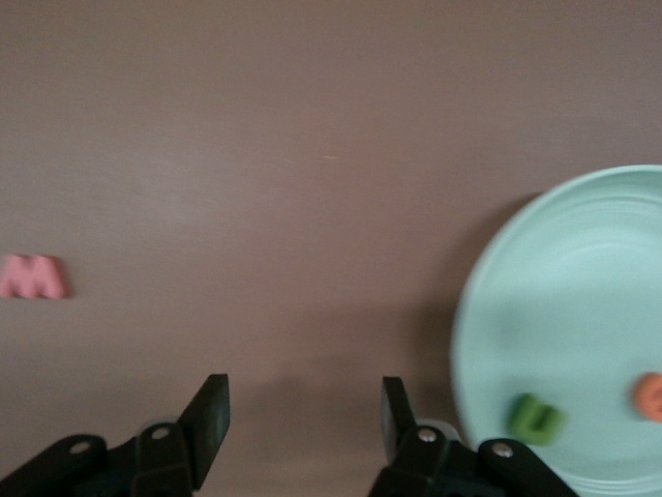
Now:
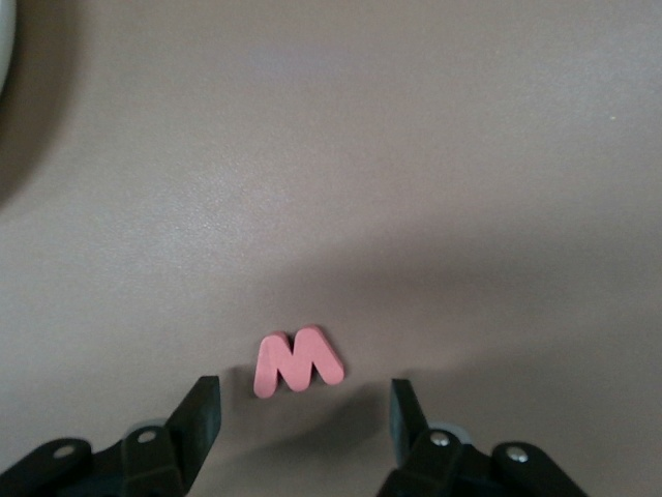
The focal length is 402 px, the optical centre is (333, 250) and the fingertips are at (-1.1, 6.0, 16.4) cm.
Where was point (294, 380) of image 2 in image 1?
[26, 290]
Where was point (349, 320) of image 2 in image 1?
[78, 258]
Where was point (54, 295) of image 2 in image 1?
out of view
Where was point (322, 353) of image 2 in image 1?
[51, 276]
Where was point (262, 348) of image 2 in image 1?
[4, 262]
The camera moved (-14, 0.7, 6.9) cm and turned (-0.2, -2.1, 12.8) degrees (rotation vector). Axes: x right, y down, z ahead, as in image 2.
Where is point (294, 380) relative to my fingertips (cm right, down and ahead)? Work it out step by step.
In image 1: (26, 290)
Lens distortion: small
Corrected for the turn = (26, 290) rotated by (0.2, 2.1, -12.8) degrees = (64, 351)
Disparity in x = 64 - 294 = -230 px
Pixels from centre = 64 - 333 = -269 px
Depth = (focal length * move right - pixels from centre * move ahead) / disparity = (402 * (-14) - (-269) * 6.9) / (-230) = (-5628 - (-1856.1)) / (-230) = -3771.9 / (-230) = 16.4 cm
Right of the camera = (x - centre x) * depth / focal length = (294 - 333) * 16.4 / 402 = -1.6 cm
Down from the camera = (y - centre y) * depth / focal length = (380 - 250) * 16.4 / 402 = 5.3 cm
From the fingertips = (right, down, depth) - fingertips = (-1.6, 5.3, 16.4) - (-1.1, 6.0, 16.4) = (-0.5, -0.7, 0.0) cm
Between the fingers? yes
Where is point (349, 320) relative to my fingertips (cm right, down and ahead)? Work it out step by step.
In image 1: (78, 258)
Lens distortion: small
Corrected for the turn = (78, 258) rotated by (0.2, 2.1, -12.8) degrees = (106, 310)
Disparity in x = 106 - 349 = -243 px
Pixels from centre = 106 - 333 = -227 px
Depth = (focal length * move right - pixels from centre * move ahead) / disparity = (402 * (-14) - (-227) * 6.9) / (-243) = (-5628 - (-1566.3)) / (-243) = -4061.7 / (-243) = 16.7 cm
Right of the camera = (x - centre x) * depth / focal length = (349 - 333) * 16.7 / 402 = 0.7 cm
Down from the camera = (y - centre y) * depth / focal length = (320 - 250) * 16.7 / 402 = 2.9 cm
From the fingertips = (right, down, depth) - fingertips = (0.7, 2.9, 16.7) - (-1.1, 6.0, 16.4) = (1.8, -3.1, 0.3) cm
Between the fingers? no
